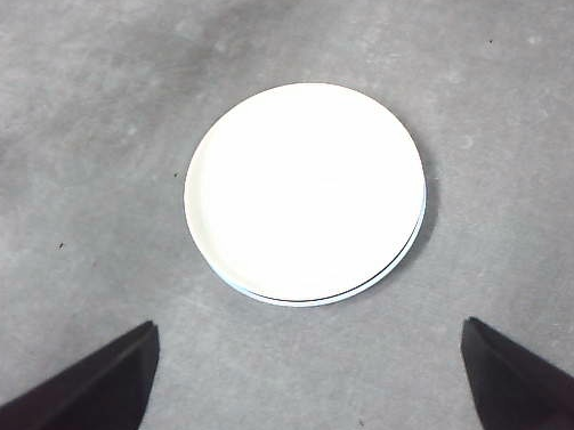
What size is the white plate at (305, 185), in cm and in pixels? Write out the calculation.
Actual size ≈ 20.6 cm
Opposite edges: (190, 232), (419, 156)
Size in pixels = √((419 - 190)² + (232 - 156)²) = 241 px
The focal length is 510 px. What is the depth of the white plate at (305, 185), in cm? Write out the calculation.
Distance = focal length · actual size / size in pixels = 510 · 20.6 / 241 = 43.6 cm
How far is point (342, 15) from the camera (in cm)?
56.7
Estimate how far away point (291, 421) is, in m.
0.376
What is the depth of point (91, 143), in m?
0.531
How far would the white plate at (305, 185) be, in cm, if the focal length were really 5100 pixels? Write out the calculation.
Distance = focal length · actual size / size in pixels = 5100 · 20.6 / 241 = 435.9 cm
